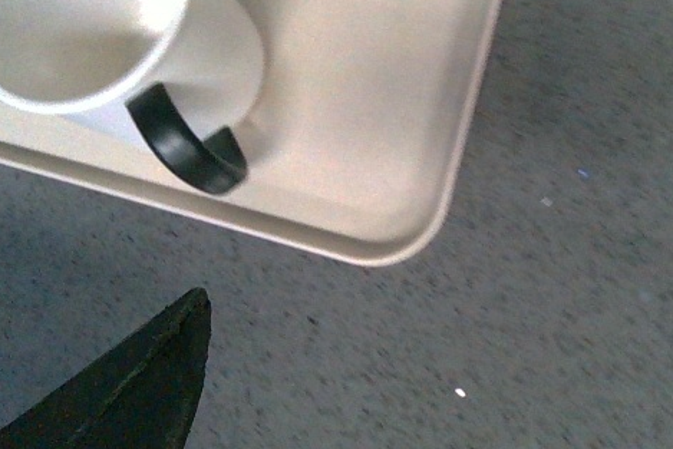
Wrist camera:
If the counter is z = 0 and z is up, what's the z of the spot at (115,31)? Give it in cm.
Its height is 3.1 cm.
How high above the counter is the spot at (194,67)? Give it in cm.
Its height is 5.1 cm.
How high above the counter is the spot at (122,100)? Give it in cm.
It's 6.2 cm up.
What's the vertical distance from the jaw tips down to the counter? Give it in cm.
The drop is 13.0 cm.
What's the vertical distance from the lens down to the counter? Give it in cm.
The camera is at 23.2 cm.
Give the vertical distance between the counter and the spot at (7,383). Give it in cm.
It's 0.0 cm up.
